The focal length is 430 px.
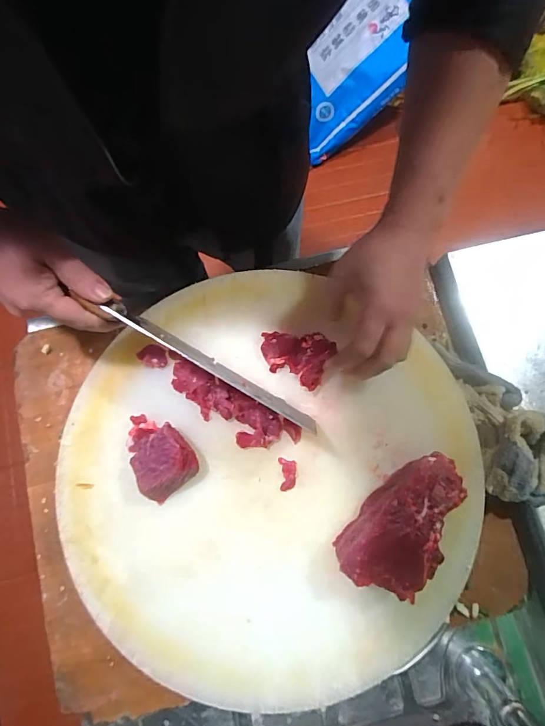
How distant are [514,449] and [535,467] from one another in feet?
0.105

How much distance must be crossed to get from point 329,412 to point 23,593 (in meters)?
1.246

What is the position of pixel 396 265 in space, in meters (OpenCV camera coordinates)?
(0.106, -0.083, 0.365)

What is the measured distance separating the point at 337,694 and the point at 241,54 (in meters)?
0.530

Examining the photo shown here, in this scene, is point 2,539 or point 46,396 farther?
point 2,539

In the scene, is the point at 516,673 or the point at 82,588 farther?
the point at 516,673

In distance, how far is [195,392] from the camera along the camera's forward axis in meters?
0.429

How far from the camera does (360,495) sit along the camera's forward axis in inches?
16.77

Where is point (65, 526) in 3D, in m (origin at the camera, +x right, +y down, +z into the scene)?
(-0.200, 0.158, 0.414)

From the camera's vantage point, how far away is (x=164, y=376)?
44.4cm

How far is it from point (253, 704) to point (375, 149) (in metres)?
1.576

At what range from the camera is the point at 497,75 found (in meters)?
0.324

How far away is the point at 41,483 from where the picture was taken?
1.526 feet

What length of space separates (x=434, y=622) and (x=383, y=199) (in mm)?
1401

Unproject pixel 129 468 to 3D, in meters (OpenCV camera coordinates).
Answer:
(-0.142, 0.104, 0.423)

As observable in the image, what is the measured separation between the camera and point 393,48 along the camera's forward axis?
1.218m

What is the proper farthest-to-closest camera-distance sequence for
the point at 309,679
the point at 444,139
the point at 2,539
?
the point at 2,539, the point at 309,679, the point at 444,139

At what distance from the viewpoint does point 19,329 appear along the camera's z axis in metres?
1.449

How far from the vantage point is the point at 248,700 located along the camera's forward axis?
1.271 feet

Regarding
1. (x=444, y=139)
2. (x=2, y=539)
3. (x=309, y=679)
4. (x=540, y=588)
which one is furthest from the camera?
(x=2, y=539)

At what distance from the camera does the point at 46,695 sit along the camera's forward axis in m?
1.117

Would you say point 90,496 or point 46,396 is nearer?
point 90,496

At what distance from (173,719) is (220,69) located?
60.4 cm
